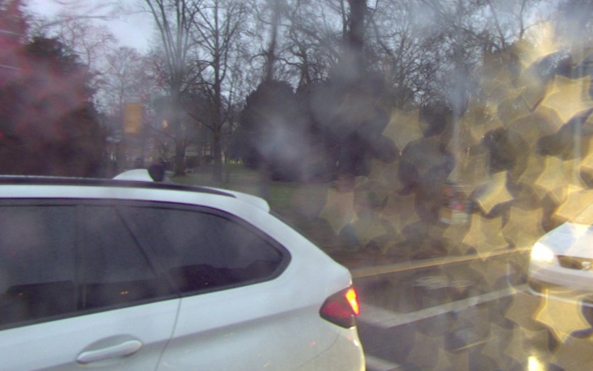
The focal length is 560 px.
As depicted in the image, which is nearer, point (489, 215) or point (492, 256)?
point (492, 256)

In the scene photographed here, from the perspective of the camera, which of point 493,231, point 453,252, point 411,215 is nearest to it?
point 453,252

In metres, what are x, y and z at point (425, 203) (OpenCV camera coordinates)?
(3.04, 0.41, 13.08)

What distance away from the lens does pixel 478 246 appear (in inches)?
432

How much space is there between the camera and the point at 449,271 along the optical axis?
409 inches

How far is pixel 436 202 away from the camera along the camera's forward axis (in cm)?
1290

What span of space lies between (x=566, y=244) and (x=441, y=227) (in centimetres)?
450

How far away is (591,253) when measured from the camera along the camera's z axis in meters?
6.03

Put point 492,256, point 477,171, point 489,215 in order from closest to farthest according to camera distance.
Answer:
point 492,256 → point 489,215 → point 477,171

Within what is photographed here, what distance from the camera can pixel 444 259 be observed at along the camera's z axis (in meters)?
9.94

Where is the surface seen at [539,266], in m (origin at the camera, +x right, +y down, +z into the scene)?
(2.86, 0.91, 6.51)

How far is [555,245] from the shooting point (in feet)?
21.1

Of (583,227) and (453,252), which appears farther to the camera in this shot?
(453,252)

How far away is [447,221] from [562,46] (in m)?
10.9

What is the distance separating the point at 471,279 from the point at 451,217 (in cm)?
138

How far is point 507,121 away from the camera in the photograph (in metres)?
25.6

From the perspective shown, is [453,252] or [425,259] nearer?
[425,259]

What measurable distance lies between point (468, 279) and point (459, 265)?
1.89m

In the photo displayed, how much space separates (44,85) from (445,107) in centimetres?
2470

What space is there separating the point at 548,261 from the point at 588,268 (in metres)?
0.48

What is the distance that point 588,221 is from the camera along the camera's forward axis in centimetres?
688

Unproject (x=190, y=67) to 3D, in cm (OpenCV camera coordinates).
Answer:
(-777, -829, 4085)

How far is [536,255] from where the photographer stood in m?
6.55
